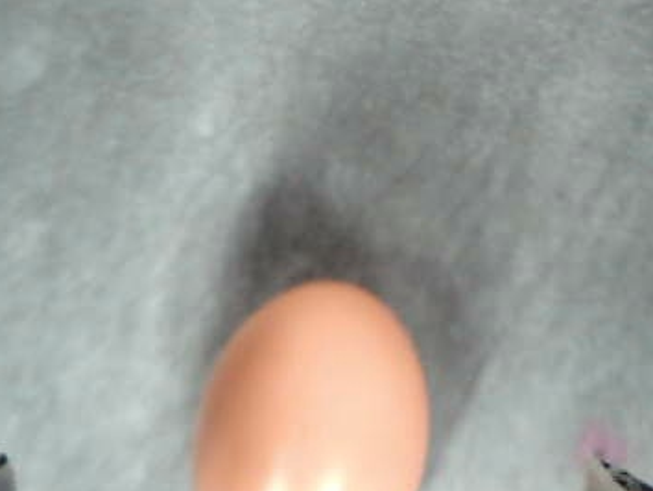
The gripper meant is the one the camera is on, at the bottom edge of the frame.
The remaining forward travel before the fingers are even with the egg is 12 millimeters.
